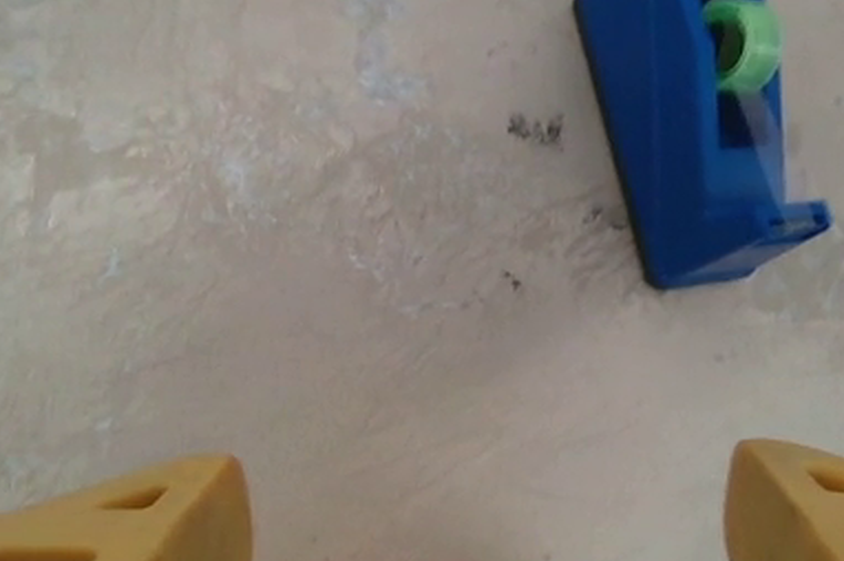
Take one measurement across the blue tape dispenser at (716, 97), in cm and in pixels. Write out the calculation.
Physical size ≈ 8.0 cm
Opposite edges: (606, 127), (781, 80)
Size in pixels = sqrt((781 - 606)^2 + (127 - 80)^2) = 181 px
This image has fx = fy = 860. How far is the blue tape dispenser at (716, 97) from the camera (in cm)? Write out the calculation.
Distance = focal length * physical size / size in pixels = 860 * 8.0 / 181 = 38.0 cm
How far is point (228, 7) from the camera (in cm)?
34.4
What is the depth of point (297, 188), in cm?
33.0
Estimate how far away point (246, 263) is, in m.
0.311
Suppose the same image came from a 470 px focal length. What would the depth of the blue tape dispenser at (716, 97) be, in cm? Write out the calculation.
Distance = focal length * physical size / size in pixels = 470 * 8.0 / 181 = 20.8 cm
